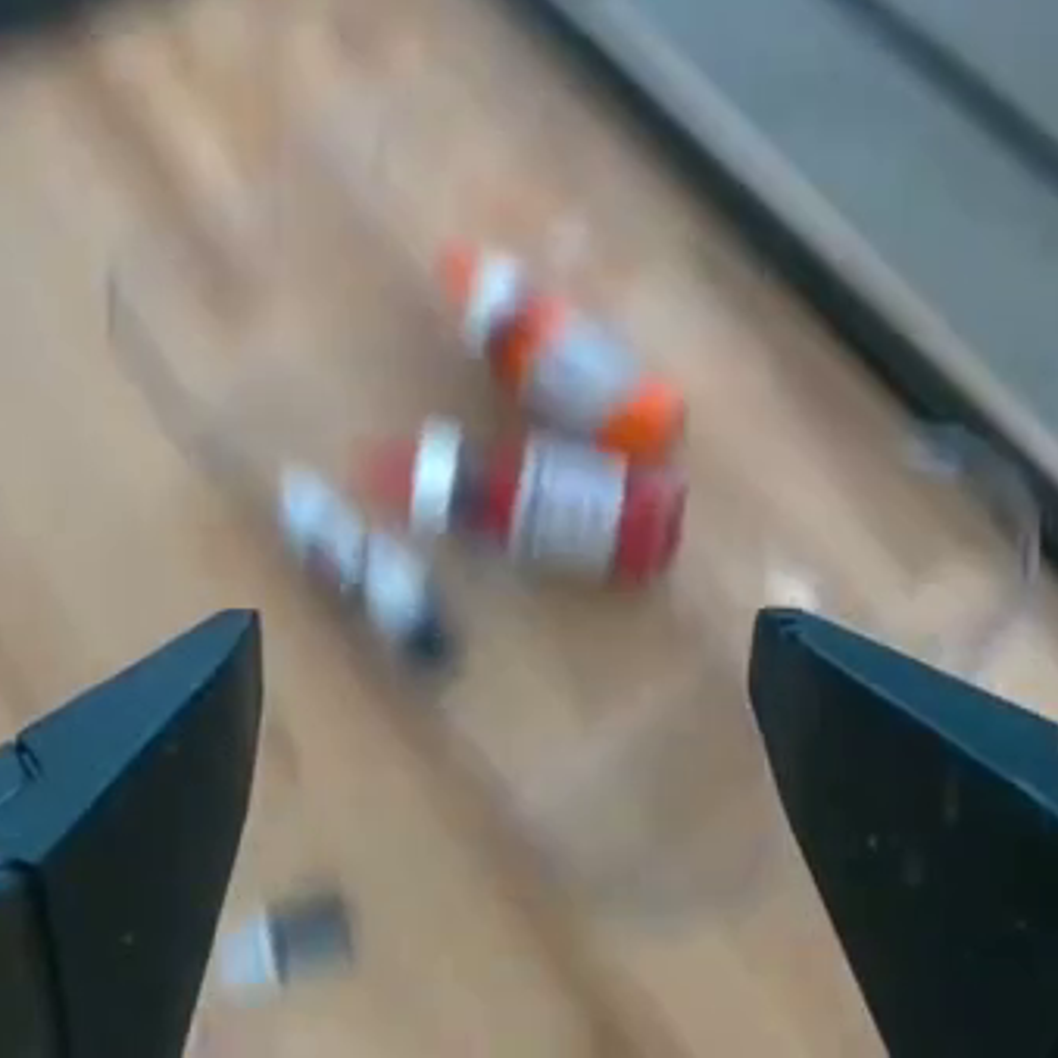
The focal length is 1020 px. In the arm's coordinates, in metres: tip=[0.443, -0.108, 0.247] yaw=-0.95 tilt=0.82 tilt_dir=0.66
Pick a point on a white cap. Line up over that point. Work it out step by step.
White cap: pixel (438, 475)
Spot straight below the gripper: (507, 888)
Offset right in the picture ≈ -0.022 m
Offset up in the picture ≈ 0.150 m
Picture right, in the arm's axes = (cos(yaw), sin(yaw)) = (cos(-0.95), sin(-0.95)) = (0.582, -0.813)
Picture up, in the arm's axes = (-sin(yaw), cos(yaw)) = (0.813, 0.582)
Move = offset right × picture right + offset up × picture up = -0.022 × (0.582, -0.813) + 0.150 × (0.813, 0.582) = (0.109, 0.105) m
Goal = tip + move = (0.443, -0.108) + (0.109, 0.105) = (0.552, -0.003) m
Length of the move = √(0.109² + 0.105²) = 0.151 m
Lined up to begin with (within 0.02 m)? 0.151 ≥ 0.02, so no
